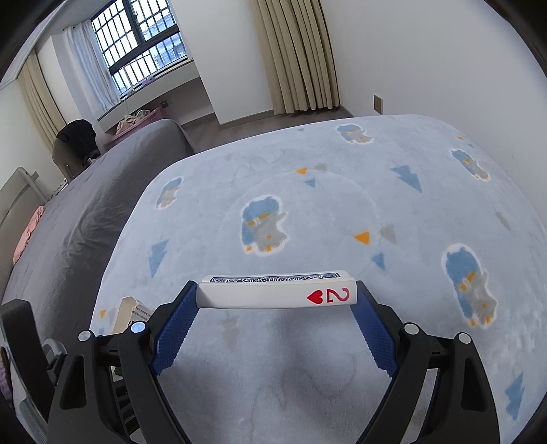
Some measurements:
Input: Can you estimate how far the box @ (128, 313) is from the bent playing card @ (277, 295) in cm? Number only.
Output: 15.2
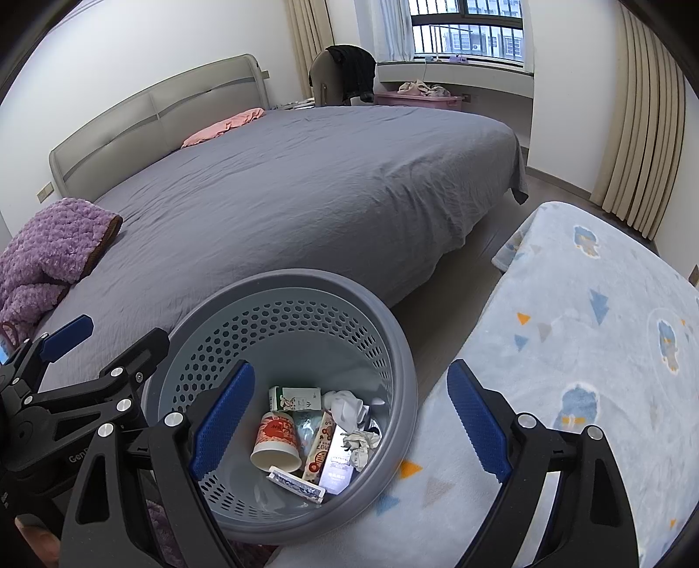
Input: Can you estimate how far pixel (344, 155) is from pixel (253, 100) in cm? Number only.
Output: 195.8
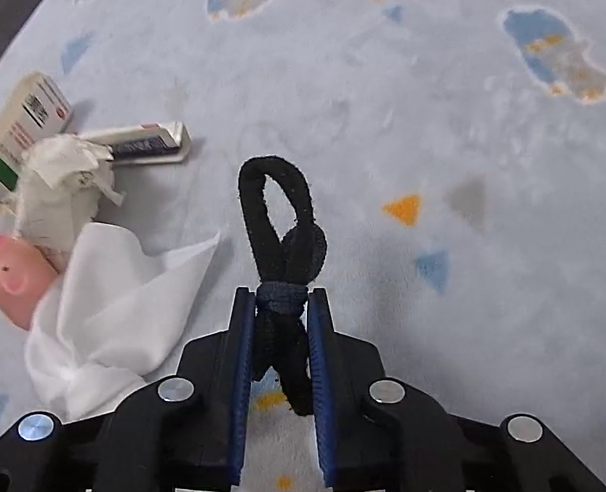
Input: Can you estimate how far pixel (380, 269) is from the flat box @ (144, 142) in cm? Number only.
Output: 13.6
